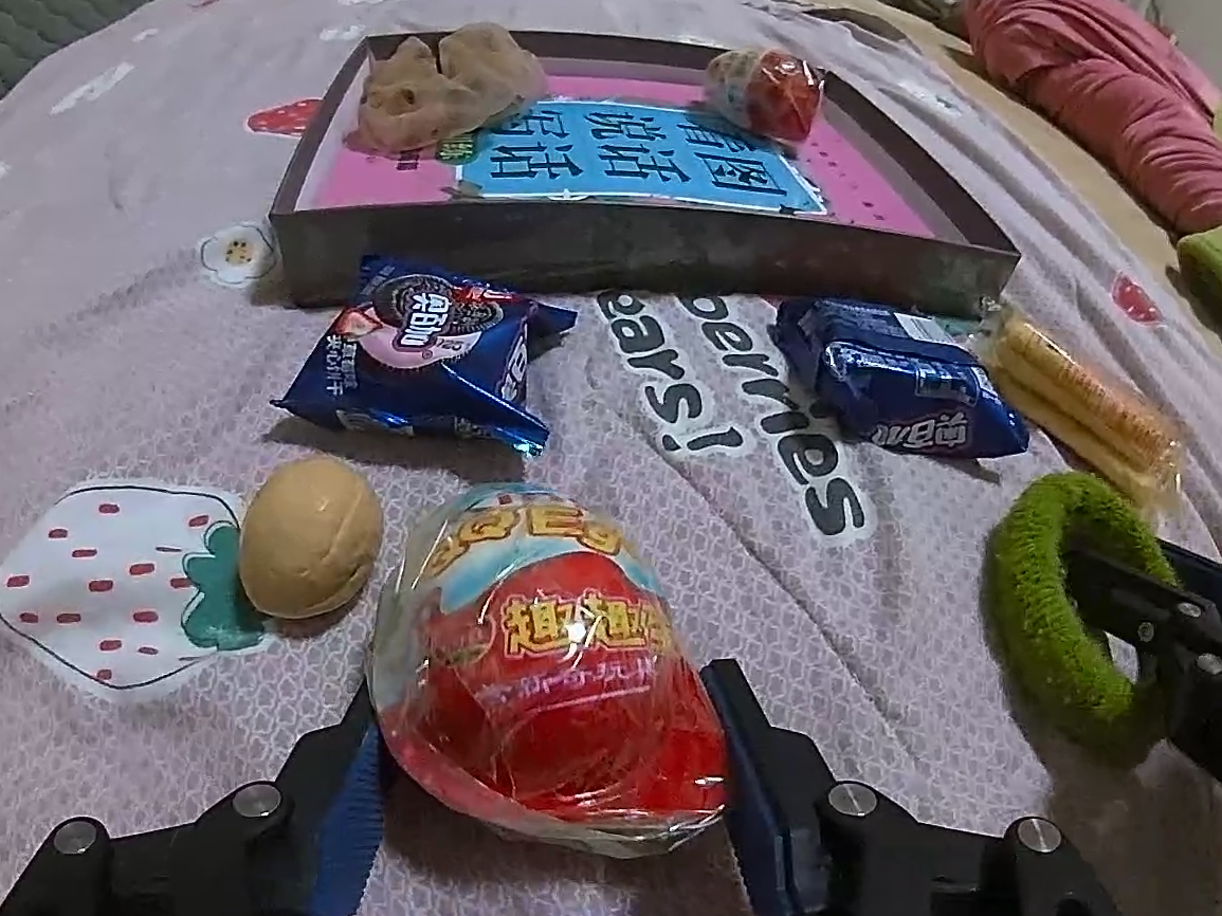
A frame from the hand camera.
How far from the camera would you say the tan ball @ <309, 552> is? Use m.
Around 0.121 m
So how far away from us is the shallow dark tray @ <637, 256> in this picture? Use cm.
Around 21.4 cm
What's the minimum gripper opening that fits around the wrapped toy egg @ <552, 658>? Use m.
Around 0.047 m
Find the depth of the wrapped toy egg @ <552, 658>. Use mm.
Around 85 mm
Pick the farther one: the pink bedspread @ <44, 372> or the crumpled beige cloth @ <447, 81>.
The crumpled beige cloth
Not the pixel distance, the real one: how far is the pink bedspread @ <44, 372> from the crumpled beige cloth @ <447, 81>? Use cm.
Around 21.4 cm
